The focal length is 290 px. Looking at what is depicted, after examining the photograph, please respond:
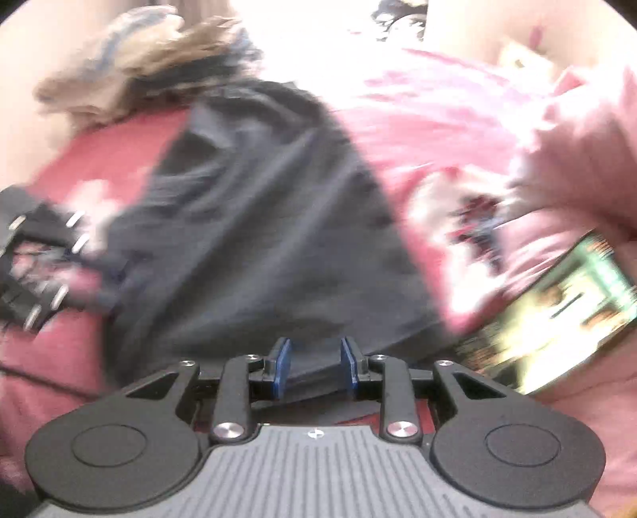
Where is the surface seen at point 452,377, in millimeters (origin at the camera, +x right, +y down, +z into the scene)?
(39, 31, 77)

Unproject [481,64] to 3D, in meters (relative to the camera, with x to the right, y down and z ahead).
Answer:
(0.425, -0.522, 0.560)

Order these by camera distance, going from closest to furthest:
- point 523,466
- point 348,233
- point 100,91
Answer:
point 523,466
point 348,233
point 100,91

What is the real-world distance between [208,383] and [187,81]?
0.594m

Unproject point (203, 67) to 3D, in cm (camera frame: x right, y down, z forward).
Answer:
(-21.1, -37.9, 45.4)

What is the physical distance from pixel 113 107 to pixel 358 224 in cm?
59.6

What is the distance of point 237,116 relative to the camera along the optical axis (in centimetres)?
37.8

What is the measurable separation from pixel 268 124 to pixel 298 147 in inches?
2.90

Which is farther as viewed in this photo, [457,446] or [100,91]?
[100,91]

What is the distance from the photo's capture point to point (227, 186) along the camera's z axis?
0.304 metres

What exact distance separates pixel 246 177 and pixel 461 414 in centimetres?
30.2

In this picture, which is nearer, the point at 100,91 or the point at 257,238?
the point at 257,238

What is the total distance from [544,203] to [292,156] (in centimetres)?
26.6

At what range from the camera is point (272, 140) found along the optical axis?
0.344 m

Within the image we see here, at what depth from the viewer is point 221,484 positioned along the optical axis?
0.132 ft

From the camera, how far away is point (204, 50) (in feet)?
1.402

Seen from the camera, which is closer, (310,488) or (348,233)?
(310,488)

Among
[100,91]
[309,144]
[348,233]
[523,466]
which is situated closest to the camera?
[523,466]

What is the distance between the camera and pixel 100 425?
0.157 feet

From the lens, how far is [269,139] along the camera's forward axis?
346mm

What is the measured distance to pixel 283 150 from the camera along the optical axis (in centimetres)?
33.1

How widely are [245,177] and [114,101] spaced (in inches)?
18.20

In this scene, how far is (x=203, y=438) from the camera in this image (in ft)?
0.178
